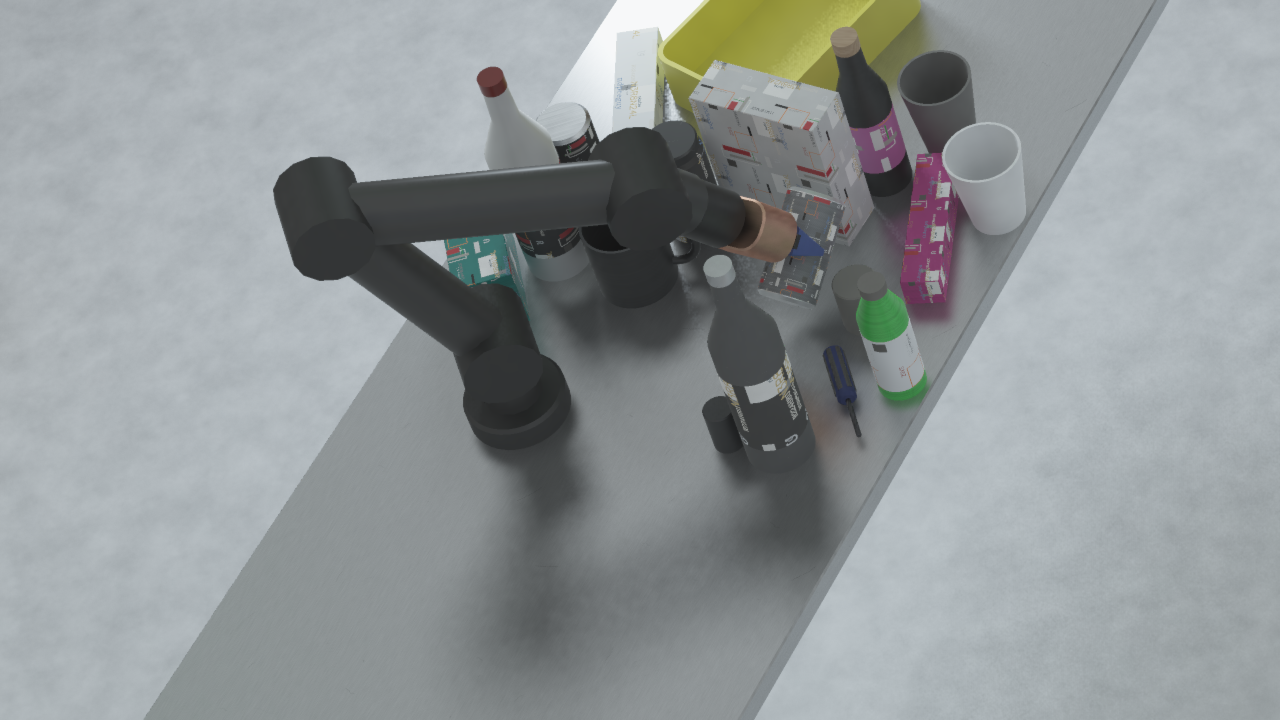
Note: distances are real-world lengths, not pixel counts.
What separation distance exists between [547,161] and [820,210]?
0.311m

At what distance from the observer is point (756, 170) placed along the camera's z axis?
198.65 inches

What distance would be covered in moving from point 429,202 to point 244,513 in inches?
61.71

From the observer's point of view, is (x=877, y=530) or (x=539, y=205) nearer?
(x=539, y=205)

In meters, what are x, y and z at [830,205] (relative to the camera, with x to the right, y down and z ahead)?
(0.206, -0.167, 4.942)

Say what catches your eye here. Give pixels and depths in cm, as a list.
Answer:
- cylinder (721, 425): 488.5 cm
- bottle (870, 118): 500.8 cm

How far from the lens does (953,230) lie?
504.1cm

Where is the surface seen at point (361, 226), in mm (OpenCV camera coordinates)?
(-286, -137, 4702)

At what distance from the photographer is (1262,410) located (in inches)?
232.42

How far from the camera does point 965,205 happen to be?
16.423 ft

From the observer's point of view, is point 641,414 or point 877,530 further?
point 877,530

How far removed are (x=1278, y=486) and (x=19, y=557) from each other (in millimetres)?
1722

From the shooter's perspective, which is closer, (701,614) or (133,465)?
(701,614)

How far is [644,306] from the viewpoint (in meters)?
5.087

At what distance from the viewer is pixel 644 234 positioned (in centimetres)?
475.9

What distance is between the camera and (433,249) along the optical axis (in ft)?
21.129

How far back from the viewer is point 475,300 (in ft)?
16.010

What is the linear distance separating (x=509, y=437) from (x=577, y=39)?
1746 mm
